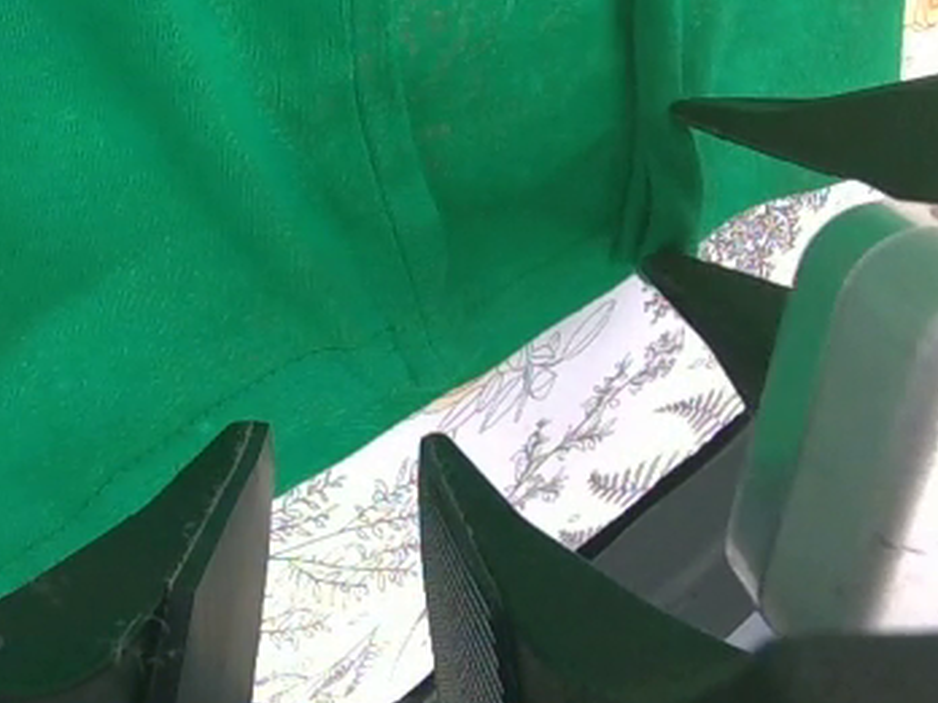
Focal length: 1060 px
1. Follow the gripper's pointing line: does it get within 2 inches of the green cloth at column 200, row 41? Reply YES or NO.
YES
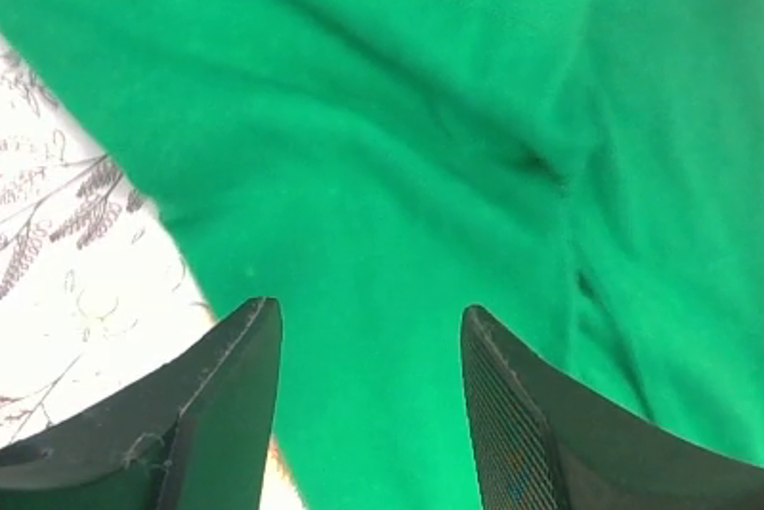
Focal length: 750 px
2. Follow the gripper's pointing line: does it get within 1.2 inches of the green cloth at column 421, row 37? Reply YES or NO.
YES
